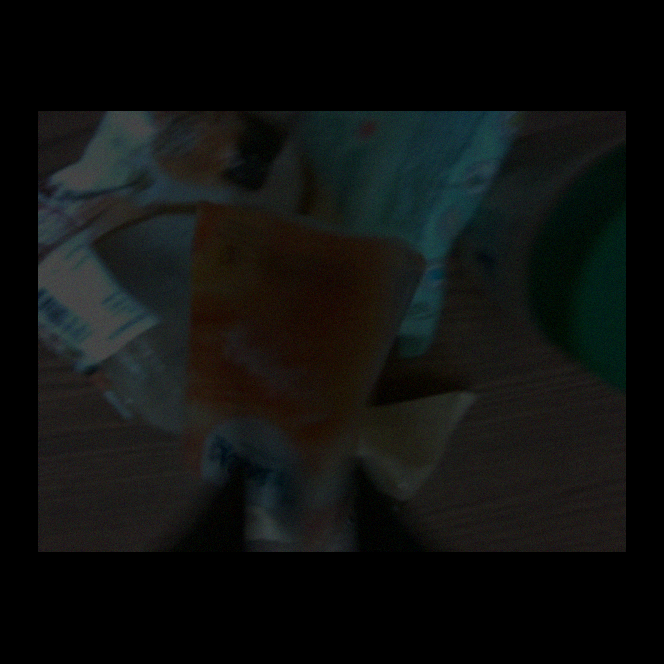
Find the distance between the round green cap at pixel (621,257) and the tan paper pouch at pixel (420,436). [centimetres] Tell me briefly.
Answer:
approx 14.3 cm
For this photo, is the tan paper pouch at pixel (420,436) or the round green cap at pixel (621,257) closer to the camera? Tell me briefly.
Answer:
Closer: the round green cap
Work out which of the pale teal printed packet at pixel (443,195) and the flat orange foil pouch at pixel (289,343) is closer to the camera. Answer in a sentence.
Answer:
The flat orange foil pouch is the nearer one.
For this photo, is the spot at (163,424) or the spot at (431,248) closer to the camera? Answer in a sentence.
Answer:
Pretty sure it's the spot at (431,248).
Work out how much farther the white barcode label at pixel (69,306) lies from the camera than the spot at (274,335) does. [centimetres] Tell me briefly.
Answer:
5.9 cm, approximately.
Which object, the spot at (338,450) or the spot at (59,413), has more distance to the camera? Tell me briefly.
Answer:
Probably the spot at (59,413).
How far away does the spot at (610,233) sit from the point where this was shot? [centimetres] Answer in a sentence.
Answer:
It's about 9.1 cm away.
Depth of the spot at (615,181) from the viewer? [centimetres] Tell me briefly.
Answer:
Roughly 9.3 cm.
